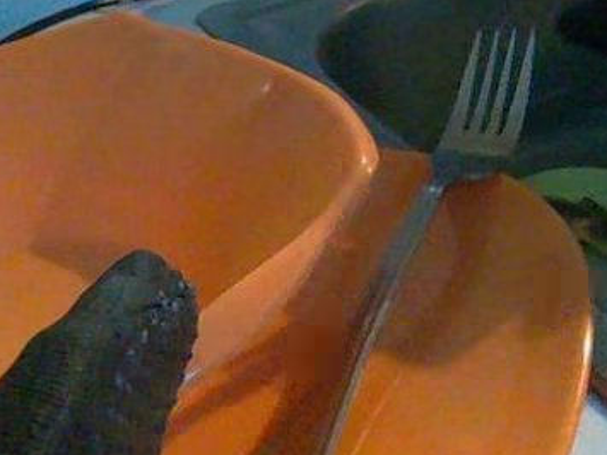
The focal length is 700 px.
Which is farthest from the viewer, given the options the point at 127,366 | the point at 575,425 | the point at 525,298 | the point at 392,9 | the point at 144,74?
the point at 392,9

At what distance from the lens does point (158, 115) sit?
22.8 centimetres

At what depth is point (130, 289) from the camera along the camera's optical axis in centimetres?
9.0

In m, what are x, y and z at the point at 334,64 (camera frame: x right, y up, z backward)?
(0.018, 0.092, -0.393)

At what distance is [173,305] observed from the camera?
0.308 feet

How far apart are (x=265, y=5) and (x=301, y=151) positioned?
0.892 feet

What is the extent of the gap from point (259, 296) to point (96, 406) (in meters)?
0.07

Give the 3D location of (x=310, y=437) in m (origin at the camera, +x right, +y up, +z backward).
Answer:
(0.002, -0.051, -0.165)

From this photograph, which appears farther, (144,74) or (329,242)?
(144,74)

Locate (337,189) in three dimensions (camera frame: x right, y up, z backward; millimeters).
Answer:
(8, 8, -154)

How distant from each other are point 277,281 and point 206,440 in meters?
0.05

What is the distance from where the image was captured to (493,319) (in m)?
0.18

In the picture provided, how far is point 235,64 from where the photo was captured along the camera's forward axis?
0.693 ft

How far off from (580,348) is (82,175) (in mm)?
164

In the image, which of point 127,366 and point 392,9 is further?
point 392,9

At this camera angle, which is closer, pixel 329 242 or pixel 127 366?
pixel 127 366

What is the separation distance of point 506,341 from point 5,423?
0.442 feet

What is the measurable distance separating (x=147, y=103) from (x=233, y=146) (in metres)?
0.04

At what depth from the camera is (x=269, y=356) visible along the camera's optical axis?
188 millimetres

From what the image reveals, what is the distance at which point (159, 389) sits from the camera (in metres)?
0.09

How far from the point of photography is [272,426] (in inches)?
6.69

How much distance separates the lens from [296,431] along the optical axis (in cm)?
16.7

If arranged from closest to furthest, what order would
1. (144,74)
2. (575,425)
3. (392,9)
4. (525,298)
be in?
(575,425)
(525,298)
(144,74)
(392,9)
